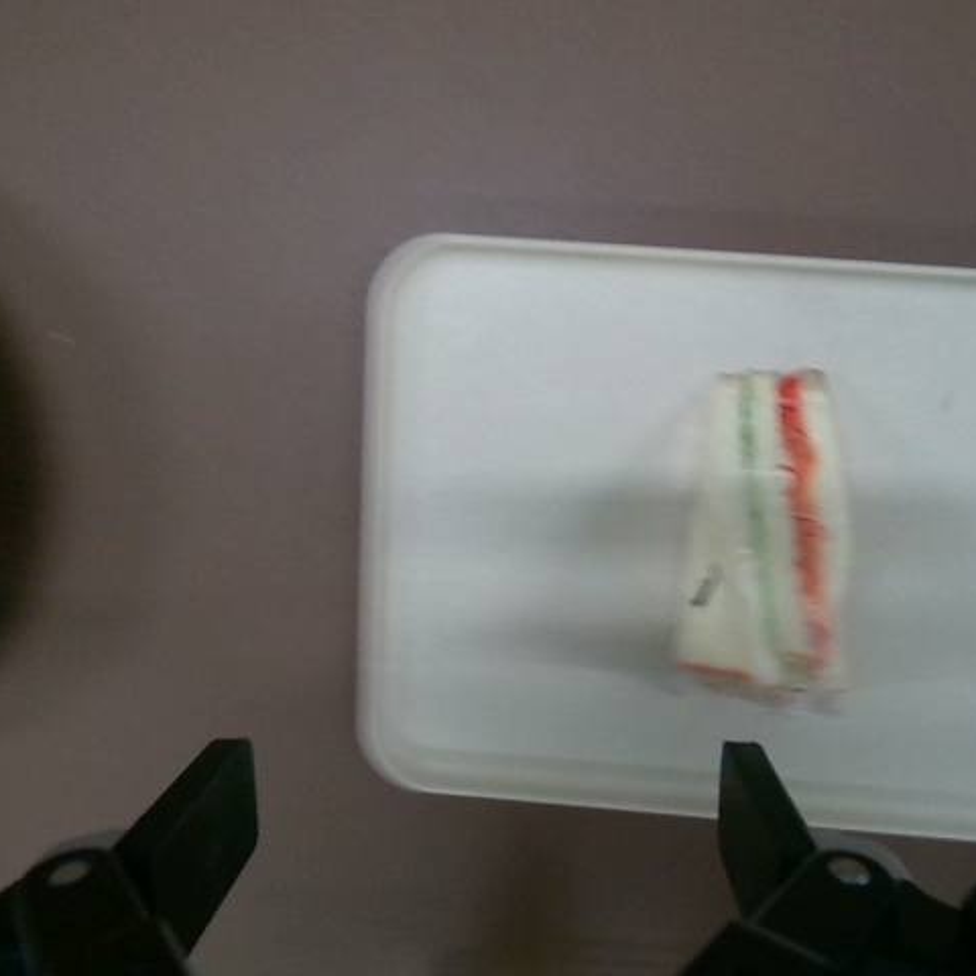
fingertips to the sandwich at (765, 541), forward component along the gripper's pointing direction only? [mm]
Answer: ~185 mm
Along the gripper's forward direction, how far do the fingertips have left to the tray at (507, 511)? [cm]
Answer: ~21 cm
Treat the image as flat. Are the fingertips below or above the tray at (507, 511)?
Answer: below
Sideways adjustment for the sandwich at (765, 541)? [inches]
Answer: 4 in to the right
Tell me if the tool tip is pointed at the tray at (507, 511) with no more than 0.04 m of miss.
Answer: yep
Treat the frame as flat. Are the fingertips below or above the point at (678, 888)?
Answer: above
